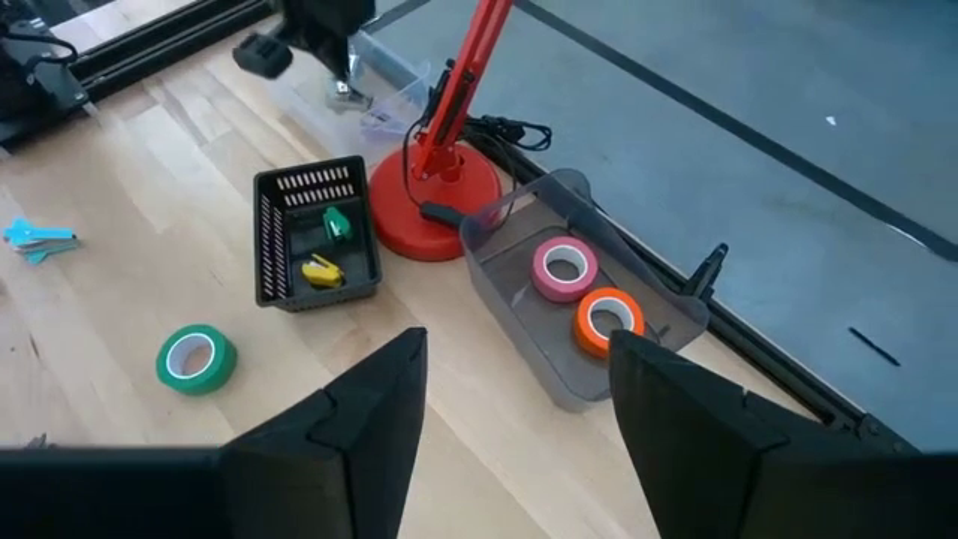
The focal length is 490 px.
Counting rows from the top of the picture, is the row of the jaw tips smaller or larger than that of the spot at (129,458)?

smaller

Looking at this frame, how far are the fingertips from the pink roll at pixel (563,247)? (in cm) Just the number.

38.5

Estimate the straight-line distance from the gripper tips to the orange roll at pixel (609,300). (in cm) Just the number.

36.6

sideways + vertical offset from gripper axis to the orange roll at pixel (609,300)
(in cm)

right: 11.3 and down: 13.4

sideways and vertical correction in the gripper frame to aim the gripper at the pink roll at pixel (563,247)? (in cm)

right: 7.4 and down: 9.7

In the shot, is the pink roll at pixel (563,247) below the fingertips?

no

